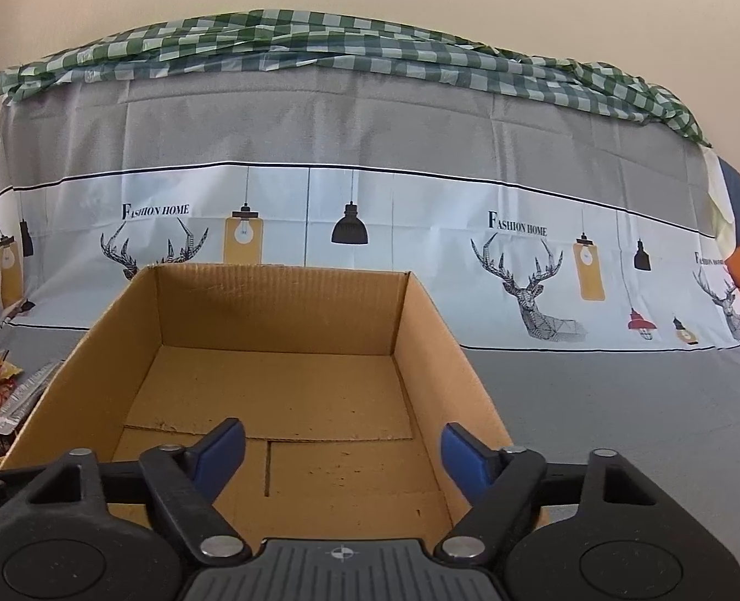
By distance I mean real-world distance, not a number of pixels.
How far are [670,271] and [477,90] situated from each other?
0.577 m

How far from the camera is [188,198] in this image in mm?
594

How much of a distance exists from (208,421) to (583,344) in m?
0.569

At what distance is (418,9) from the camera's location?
705mm

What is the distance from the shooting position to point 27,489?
5.6 cm

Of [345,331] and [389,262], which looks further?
[389,262]

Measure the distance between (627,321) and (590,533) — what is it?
76.0 centimetres

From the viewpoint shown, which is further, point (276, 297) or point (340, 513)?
point (276, 297)

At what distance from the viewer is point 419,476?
0.313 m

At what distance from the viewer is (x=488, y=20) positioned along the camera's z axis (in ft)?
2.381

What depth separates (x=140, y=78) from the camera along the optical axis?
0.530m

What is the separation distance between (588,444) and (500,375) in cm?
15.0

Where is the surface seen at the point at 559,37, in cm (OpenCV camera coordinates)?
(45.8, -63.2, 75.1)

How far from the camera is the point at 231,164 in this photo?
60.5cm

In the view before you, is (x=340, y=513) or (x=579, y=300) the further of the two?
(x=579, y=300)

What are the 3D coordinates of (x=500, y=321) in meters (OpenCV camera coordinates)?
(0.207, 0.031, 0.630)

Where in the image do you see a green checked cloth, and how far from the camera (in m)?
(293, 35), 0.566 m

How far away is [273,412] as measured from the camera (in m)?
0.362
